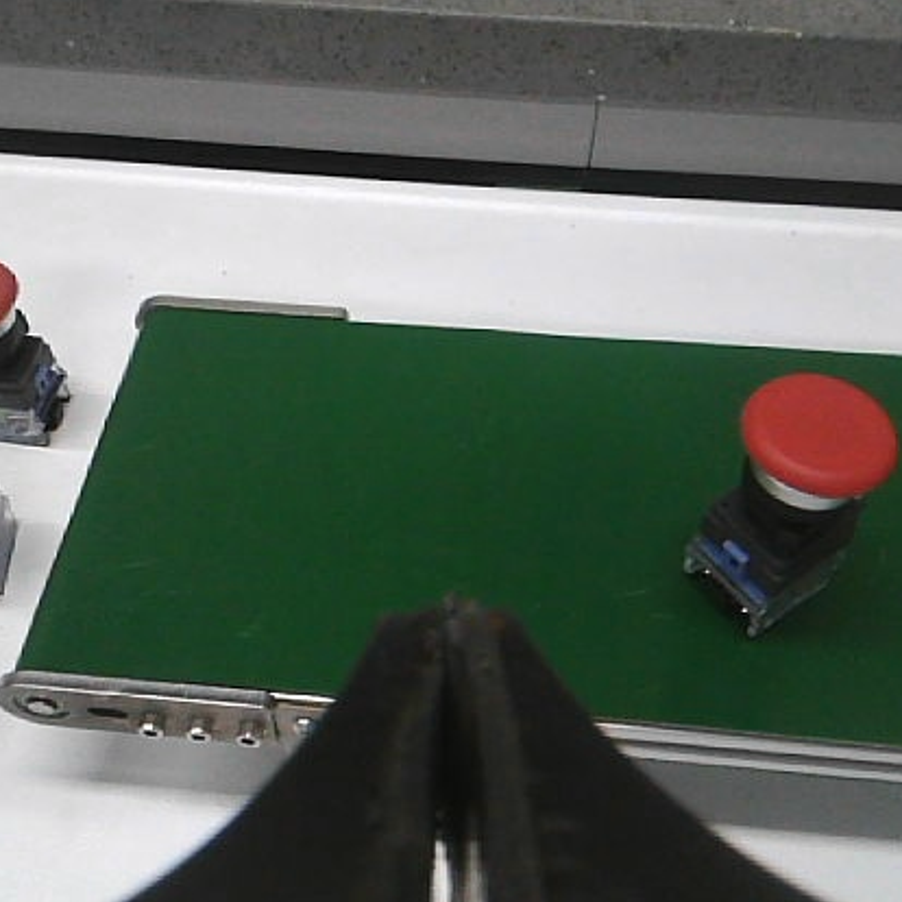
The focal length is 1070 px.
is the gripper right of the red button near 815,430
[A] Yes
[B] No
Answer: [B] No
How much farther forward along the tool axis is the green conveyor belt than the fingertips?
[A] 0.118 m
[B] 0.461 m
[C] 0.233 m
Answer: [C] 0.233 m
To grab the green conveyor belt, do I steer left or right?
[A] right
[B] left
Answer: [B] left
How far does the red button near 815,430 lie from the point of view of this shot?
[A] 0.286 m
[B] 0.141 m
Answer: [A] 0.286 m
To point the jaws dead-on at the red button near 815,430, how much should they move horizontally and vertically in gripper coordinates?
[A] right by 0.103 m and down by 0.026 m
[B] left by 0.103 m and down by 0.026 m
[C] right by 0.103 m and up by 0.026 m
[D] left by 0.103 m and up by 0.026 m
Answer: [A] right by 0.103 m and down by 0.026 m
